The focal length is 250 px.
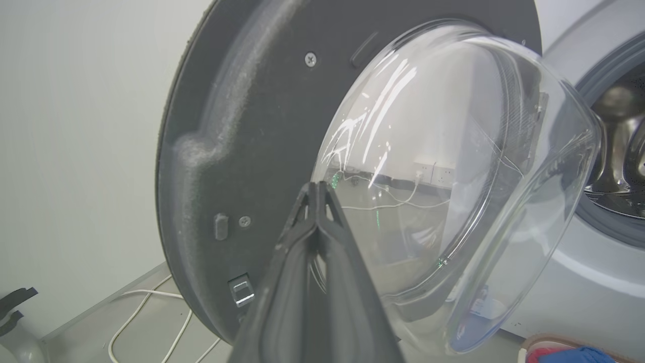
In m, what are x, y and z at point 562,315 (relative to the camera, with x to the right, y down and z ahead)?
(0.467, 0.274, 0.448)

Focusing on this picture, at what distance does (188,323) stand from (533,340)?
2.612ft

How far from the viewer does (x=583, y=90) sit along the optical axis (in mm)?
338

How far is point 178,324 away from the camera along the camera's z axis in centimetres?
67.4

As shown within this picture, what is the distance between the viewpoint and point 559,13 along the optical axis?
30.8 cm

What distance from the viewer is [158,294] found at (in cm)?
77.3

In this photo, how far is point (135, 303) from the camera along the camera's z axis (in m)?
0.751

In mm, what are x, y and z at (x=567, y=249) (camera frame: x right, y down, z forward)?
(437, 134, 416)

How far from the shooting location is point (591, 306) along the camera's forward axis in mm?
411

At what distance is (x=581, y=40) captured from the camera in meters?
0.318

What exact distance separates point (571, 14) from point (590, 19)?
2.9cm

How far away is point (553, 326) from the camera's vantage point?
46.4 cm

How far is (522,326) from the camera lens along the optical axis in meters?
0.502

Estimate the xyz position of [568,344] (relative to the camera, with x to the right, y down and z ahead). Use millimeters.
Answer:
(443, 304, 409)
